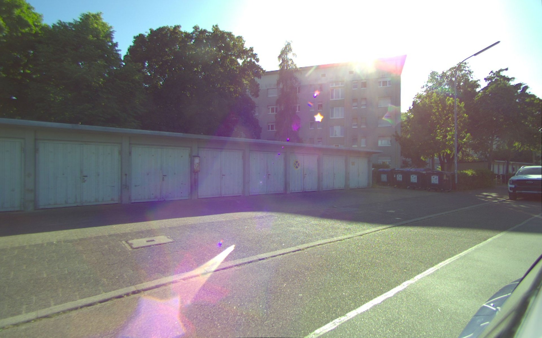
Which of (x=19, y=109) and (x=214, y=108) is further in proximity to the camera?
(x=214, y=108)

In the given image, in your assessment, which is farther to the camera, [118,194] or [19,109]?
[19,109]

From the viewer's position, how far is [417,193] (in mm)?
15985

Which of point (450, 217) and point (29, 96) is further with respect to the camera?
point (29, 96)

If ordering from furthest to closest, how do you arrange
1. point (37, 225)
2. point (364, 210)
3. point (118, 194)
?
point (118, 194), point (364, 210), point (37, 225)

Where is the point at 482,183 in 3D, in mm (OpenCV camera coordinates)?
(16409, 1304, 21425)

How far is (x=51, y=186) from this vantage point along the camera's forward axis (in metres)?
9.60

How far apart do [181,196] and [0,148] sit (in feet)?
20.0

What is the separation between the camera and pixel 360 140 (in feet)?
131

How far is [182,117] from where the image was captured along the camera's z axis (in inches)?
1003

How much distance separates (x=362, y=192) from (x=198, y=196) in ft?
31.2

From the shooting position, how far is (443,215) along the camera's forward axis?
9314 millimetres

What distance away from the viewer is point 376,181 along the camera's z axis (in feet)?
70.2

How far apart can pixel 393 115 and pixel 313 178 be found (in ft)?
86.9

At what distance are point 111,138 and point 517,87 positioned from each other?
32852 millimetres

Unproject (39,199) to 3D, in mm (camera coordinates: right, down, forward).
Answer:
(-7638, 1092, 9414)

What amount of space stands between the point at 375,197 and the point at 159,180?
1013cm

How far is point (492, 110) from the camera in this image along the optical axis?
83.9 feet

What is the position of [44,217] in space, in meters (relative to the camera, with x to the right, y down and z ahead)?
(-6.42, 1.44, 8.06)

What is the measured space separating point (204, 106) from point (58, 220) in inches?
720

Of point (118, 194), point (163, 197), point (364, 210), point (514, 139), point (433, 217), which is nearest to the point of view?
point (433, 217)

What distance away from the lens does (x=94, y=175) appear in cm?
1037

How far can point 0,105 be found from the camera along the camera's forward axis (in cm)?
1717
